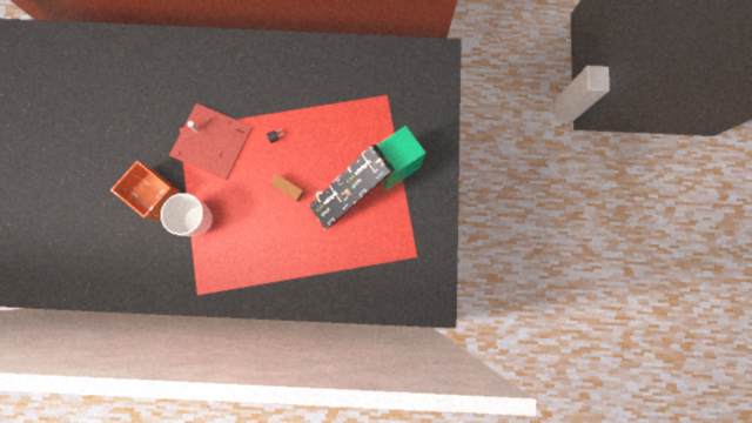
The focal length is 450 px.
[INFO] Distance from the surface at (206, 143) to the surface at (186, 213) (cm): 18.7
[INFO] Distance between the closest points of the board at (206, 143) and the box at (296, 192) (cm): 11.6
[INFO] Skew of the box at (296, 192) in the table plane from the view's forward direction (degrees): 58
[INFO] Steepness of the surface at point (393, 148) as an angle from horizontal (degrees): 0
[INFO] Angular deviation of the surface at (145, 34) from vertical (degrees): 90
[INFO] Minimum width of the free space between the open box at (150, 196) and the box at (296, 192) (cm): 23.2
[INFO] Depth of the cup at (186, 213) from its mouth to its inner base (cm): 10.1
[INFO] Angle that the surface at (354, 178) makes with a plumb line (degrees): 52
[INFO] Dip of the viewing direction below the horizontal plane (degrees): 81
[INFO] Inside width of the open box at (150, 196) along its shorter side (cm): 8.6
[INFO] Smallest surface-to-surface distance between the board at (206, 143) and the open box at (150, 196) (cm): 5.5
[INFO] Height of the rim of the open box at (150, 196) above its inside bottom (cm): 7.3
